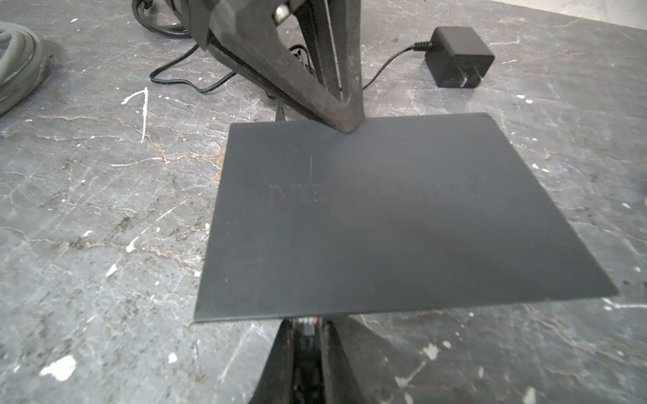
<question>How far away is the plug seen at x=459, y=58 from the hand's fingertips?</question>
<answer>21.6 centimeters</answer>
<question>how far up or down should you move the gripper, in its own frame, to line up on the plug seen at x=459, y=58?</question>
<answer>10.3 centimeters up</answer>
